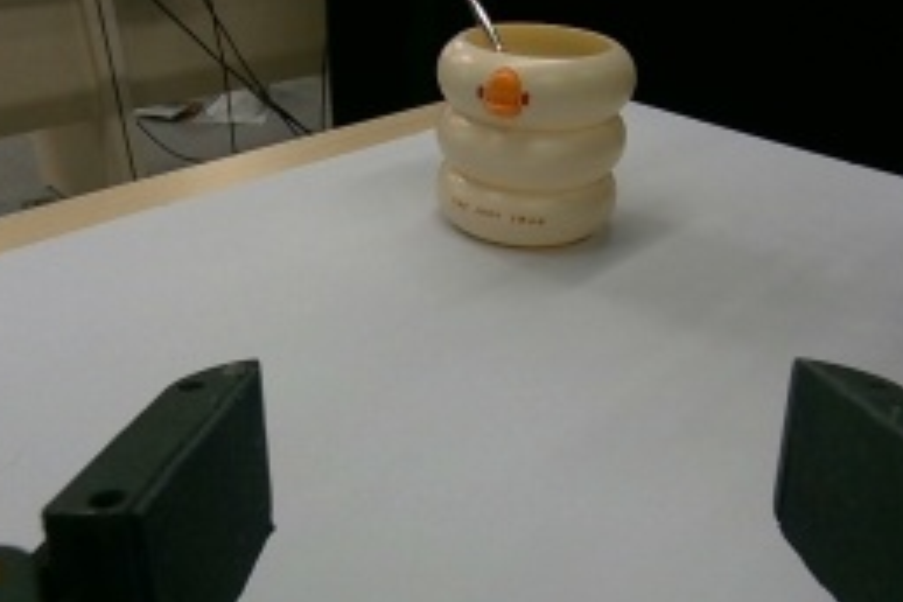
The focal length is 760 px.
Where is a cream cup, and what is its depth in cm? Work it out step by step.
Position in the image: (533, 138)
Opposite edges: (441, 103), (623, 137)
Span in the image = sqrt((623 - 441)^2 + (137 - 103)^2) = 185 px
Physical span ≈ 9.6 cm
Distance = focal length * physical span / span in the image = 760 * 9.6 / 185 = 39.4 cm
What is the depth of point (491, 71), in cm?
36.3
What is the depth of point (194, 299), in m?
0.359
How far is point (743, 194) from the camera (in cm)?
49.7
